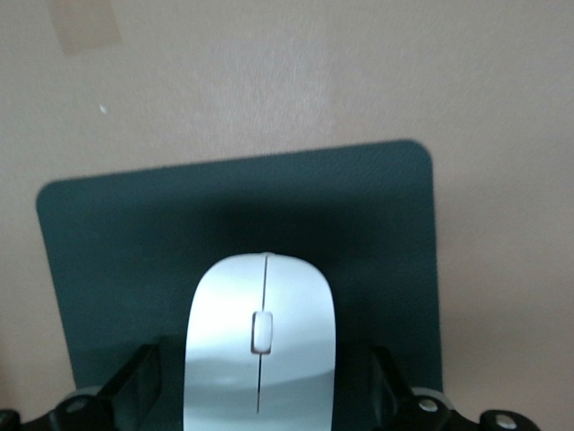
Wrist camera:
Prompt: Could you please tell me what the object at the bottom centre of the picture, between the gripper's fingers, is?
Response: A computer mouse

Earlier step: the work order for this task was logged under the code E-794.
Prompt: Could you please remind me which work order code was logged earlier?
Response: E-794

Prompt: how far apart the white mouse at pixel [261, 349] and the spot at [456, 153]
[millimeters] Return JSON.
Response: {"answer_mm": 111}

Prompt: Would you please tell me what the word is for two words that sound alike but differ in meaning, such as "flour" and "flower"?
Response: Homophones

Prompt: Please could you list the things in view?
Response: Mouse, dark mouse pad, gripper fingers, beige surface

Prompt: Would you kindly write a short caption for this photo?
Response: A silvery-white computer mouse rests on a dark mouse pad between two black gripper fingers.

Prompt: I want to know how far the spot at [456, 153] is from the camera. [millimeters] Return JSON.
Response: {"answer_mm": 146}

